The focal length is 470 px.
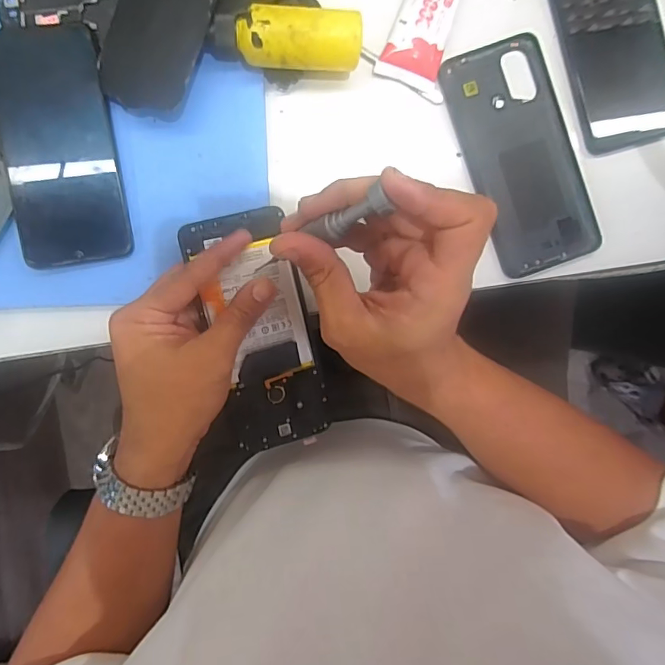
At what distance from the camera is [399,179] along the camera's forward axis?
21.8 cm

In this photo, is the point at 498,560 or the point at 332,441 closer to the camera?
the point at 498,560

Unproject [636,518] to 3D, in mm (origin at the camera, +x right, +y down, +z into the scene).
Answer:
(210, 129, 343)

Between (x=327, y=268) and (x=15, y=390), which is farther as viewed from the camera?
(x=15, y=390)

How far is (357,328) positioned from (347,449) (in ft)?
0.555

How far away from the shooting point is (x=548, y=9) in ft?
1.200

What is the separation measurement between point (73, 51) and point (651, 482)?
19.48 inches

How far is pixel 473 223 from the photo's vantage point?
21.9 cm

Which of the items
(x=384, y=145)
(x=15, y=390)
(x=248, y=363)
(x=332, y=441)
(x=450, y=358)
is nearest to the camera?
(x=450, y=358)

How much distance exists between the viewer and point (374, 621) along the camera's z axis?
234 mm

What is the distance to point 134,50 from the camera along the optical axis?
305 millimetres

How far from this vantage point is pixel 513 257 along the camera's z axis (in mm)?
365

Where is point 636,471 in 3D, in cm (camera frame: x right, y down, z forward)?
(20.9, 9.6, 34.1)

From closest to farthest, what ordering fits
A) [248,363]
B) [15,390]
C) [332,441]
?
[248,363] → [332,441] → [15,390]

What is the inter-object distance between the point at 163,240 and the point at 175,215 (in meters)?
0.020

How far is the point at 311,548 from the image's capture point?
11.26 inches

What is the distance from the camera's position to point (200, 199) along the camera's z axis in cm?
33.2

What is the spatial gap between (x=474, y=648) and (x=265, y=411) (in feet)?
0.596

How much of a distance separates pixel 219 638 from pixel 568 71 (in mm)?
442

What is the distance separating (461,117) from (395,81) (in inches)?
2.21

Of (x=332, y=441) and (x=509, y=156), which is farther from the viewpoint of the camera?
(x=332, y=441)

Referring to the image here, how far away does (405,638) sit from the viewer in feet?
0.738

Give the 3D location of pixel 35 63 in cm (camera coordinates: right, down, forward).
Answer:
(-20.1, -18.1, 30.4)
